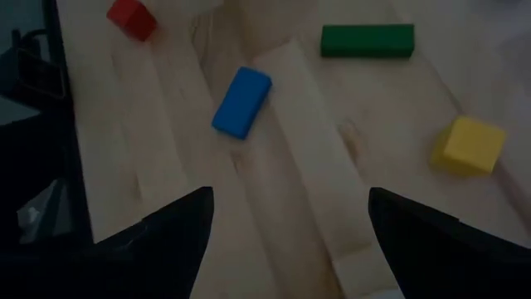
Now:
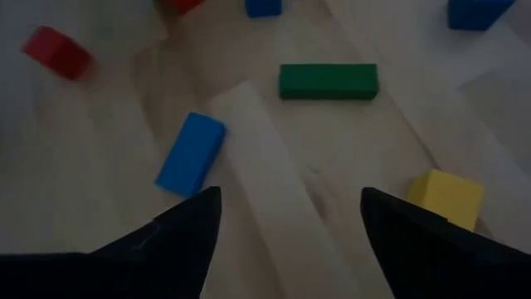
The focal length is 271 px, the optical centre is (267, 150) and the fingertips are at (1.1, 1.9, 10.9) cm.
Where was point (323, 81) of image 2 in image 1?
[362, 40]
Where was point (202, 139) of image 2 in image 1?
[251, 88]
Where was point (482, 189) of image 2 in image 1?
[503, 135]
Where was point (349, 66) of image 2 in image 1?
[388, 26]
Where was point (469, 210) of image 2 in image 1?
[489, 154]
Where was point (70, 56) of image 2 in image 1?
[142, 21]
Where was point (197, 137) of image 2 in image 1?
[247, 87]
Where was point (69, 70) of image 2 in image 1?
[140, 32]
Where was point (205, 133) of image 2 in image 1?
[253, 85]
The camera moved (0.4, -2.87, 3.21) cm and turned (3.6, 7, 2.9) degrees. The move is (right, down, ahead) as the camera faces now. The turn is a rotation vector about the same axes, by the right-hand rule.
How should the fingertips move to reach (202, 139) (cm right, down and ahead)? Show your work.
In image 1: (251, 88)
Lens distortion: small
With the camera's turn undone = (251, 88) rotated by (-3.6, -7, -2.9) degrees = (215, 107)
Shift in y = 107 − 139 = -32 px
Pixels from centre = 107 − 150 = -43 px
Depth = (focal length × move down − pixels from centre × move ahead) / shift = (271 × (-2.87) − (-43) × 3.21) / (-32) = (-777.77 − (-138.03)) / (-32) = -639.74 / (-32) = 20.0 cm
Right of the camera = (x − centre x) × depth / focal length = (202 − 267) × 20.0 / 271 = -4.8 cm
Down from the camera = (y − centre y) × depth / focal length = (139 − 150) × 20.0 / 271 = -0.8 cm
Offset = (right, down, depth) − fingertips = (-4.8, -0.8, 20.0) − (1.1, 1.9, 10.9) = (-5.9, -2.7, 9.1) cm
Would the fingertips close on that exact spot? no
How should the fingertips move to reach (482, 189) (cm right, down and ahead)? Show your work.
In image 1: (503, 135)
Lens distortion: small
With the camera's turn undone = (503, 135) rotated by (-3.6, -7, -2.9) degrees = (449, 143)
Shift in y = 143 − 189 = -46 px
Pixels from centre = 143 − 150 = -7 px
Depth = (focal length × move down − pixels from centre × move ahead) / shift = (271 × (-2.87) − (-7) × 3.21) / (-46) = (-777.77 − (-22.47)) / (-46) = -755.3 / (-46) = 16.4 cm
Right of the camera ≈ 13.2 cm
Down from the camera ≈ 2.4 cm
Offset = (right, down, depth) − fingertips = (13.2, 2.4, 16.4) − (1.1, 1.9, 10.9) = (12.1, 0.5, 5.5) cm
Would the fingertips close on that exact spot? no
